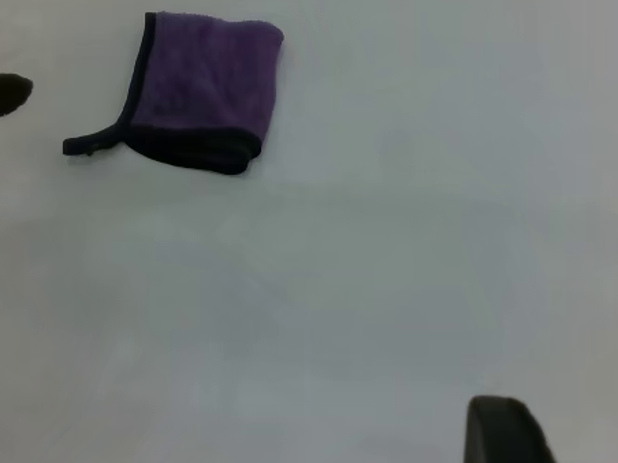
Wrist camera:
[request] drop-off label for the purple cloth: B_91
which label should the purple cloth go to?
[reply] the purple cloth should go to B_91.
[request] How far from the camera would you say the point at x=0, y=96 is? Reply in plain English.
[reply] The camera sees the point at x=0, y=96 at a depth of 59.0 centimetres.
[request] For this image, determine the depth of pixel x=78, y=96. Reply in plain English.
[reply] The range from the camera to pixel x=78, y=96 is 59.2 centimetres.
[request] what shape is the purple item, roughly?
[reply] it's roughly square, with a dark strip sticking out at one corner.
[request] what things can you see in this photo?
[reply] folded purple cloth, dark gripper tips, pale surface
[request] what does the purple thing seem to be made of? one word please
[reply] fabric
